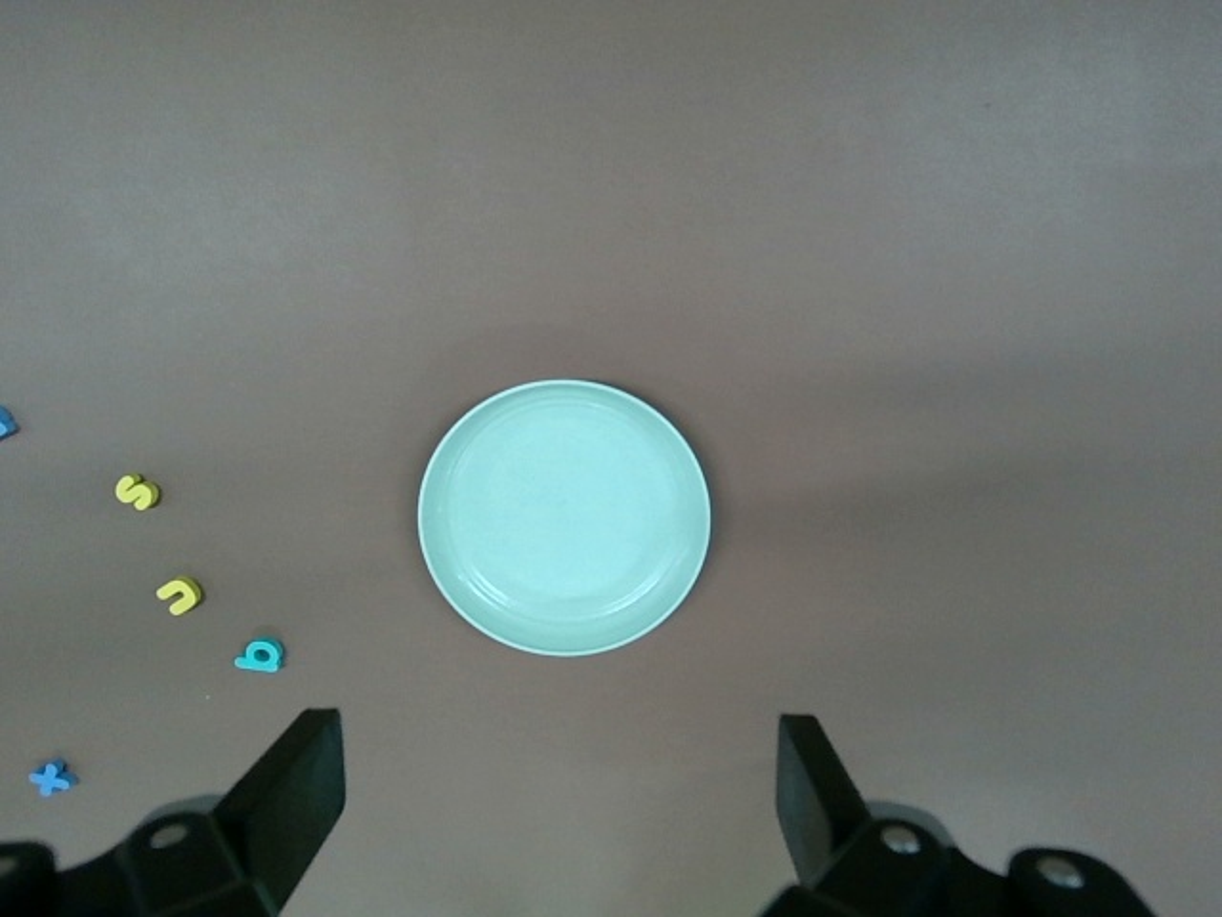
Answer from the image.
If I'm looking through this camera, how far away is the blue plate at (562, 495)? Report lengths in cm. about 52.1 cm
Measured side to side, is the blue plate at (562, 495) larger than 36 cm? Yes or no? no
